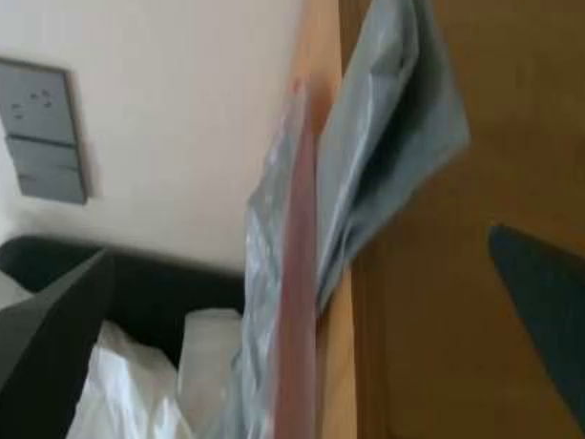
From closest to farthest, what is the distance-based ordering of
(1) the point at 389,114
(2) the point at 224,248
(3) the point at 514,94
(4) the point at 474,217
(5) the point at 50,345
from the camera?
(5) the point at 50,345 < (1) the point at 389,114 < (4) the point at 474,217 < (3) the point at 514,94 < (2) the point at 224,248

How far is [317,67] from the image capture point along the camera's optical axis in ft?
0.976

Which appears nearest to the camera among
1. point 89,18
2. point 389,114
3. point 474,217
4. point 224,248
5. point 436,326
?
point 389,114

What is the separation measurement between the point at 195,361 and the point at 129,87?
0.295 m

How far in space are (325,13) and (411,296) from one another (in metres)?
0.160

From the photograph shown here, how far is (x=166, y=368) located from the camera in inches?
25.39

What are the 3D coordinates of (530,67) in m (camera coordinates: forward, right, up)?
(0.264, 0.132, 0.064)

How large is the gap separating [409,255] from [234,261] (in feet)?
1.690

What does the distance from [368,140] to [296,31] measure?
0.309 m

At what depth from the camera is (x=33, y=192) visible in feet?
1.911

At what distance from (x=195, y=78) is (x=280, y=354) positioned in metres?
0.329

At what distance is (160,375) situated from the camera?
2.086 feet

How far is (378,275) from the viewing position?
0.577 feet

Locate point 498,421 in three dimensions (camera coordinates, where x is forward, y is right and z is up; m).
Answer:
(0.161, 0.069, -0.051)

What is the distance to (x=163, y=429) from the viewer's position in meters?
0.567

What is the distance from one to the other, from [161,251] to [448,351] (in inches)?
21.88

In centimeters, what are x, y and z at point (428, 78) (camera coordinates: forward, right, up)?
(14.3, 4.1, 3.2)

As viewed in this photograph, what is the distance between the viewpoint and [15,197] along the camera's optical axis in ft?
1.955

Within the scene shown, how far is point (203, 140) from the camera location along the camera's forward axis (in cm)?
52.5

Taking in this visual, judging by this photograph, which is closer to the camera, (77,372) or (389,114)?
(77,372)

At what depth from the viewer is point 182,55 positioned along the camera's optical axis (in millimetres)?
450

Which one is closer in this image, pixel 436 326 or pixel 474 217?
pixel 436 326
